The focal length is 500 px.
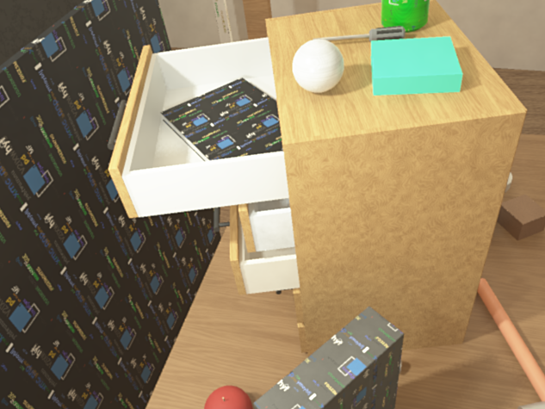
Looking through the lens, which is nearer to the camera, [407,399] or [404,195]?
[404,195]

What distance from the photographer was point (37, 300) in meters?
1.007

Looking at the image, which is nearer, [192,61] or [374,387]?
[374,387]

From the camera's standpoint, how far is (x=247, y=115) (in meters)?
0.790

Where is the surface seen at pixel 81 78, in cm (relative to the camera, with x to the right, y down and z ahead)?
(-41.7, -27.4, 107.6)

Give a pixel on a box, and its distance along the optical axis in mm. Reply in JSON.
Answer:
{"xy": [415, 66], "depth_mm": 633}

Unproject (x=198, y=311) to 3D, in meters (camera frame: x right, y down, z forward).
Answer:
(-0.155, 0.224, 1.035)

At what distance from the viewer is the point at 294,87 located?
2.236ft

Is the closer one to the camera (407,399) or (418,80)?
(418,80)

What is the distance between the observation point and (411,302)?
2.689ft

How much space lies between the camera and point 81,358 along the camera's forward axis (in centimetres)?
116.9

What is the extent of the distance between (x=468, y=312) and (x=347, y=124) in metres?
0.448

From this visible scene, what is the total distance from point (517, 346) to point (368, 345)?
396 mm

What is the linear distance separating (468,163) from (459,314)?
0.338m

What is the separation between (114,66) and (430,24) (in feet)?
2.466

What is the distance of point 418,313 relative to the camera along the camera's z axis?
2.765 feet

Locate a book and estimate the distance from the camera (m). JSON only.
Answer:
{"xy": [228, 122], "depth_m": 0.781}

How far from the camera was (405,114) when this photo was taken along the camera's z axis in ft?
1.986

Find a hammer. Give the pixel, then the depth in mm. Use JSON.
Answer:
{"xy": [532, 369], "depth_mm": 842}

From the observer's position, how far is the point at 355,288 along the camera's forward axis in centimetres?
78.3
